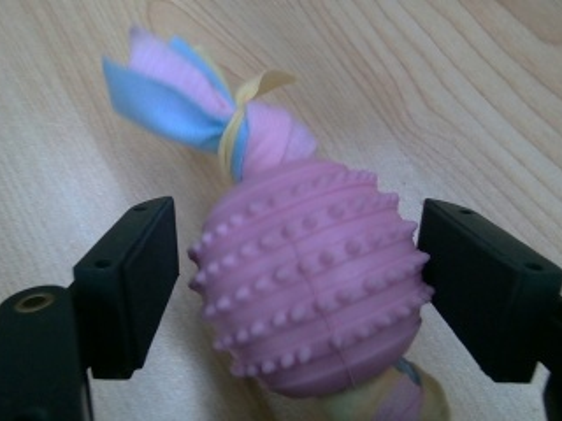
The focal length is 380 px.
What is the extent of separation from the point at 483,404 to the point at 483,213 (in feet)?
0.201

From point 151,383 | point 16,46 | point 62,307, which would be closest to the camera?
point 62,307

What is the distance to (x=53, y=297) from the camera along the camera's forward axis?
64 mm

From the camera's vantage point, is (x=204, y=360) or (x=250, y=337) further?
(x=204, y=360)

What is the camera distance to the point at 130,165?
132 millimetres

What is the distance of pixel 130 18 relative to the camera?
14.4cm

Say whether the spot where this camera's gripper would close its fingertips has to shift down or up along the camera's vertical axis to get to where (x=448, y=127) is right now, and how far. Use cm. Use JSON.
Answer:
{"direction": "up", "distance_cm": 3.7}

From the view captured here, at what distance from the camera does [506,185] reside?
5.37 inches

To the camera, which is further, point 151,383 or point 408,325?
point 151,383

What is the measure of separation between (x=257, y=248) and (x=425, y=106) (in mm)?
100

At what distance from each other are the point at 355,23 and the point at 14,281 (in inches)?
6.03

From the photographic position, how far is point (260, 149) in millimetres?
86

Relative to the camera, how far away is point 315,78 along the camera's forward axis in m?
0.142

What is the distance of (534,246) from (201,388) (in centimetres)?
12.0

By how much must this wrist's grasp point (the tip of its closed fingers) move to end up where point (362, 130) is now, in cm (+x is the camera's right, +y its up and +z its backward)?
(2.5, 3.5, -2.6)

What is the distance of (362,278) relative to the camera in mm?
71

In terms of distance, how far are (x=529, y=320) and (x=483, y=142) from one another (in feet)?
0.288

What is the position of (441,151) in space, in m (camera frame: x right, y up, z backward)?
(0.057, 0.021, -0.138)

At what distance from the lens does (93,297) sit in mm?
66

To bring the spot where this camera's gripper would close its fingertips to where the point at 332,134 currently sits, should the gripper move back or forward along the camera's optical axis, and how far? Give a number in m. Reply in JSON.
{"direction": "forward", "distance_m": 0.025}

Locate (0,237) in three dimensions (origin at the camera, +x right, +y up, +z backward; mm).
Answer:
(-95, -9, -125)

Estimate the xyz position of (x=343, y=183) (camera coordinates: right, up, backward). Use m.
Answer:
(0.013, 0.006, -0.079)

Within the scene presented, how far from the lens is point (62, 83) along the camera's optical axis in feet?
0.452

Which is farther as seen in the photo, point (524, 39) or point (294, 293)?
point (524, 39)

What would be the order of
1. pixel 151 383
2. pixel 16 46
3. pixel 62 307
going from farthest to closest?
pixel 16 46, pixel 151 383, pixel 62 307

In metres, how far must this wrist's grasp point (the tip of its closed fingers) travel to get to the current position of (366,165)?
0.041

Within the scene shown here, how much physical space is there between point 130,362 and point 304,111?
0.101m
